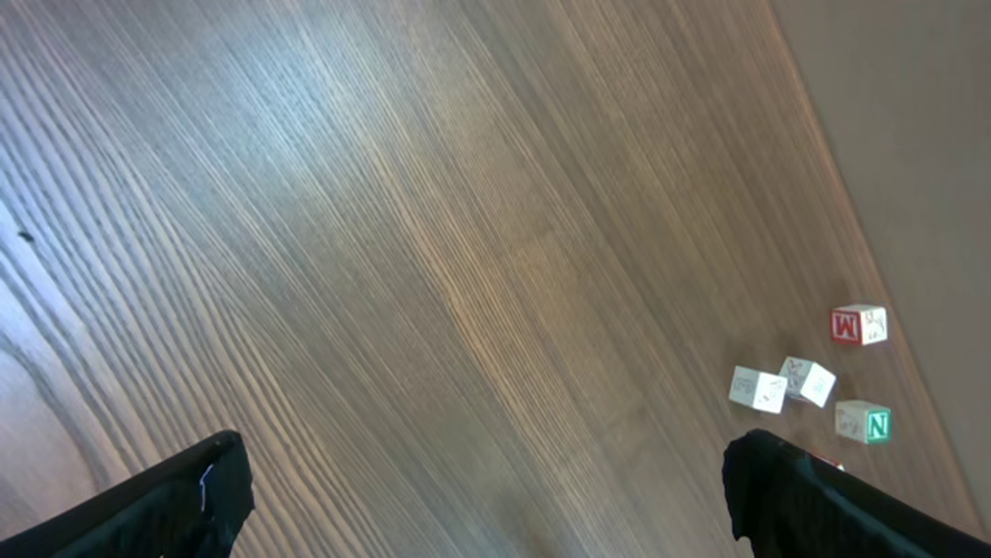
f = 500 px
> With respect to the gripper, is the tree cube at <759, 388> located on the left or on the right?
right
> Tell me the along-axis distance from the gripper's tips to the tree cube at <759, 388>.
26.0cm
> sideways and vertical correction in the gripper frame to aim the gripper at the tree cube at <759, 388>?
right by 21.5cm / down by 18.8cm
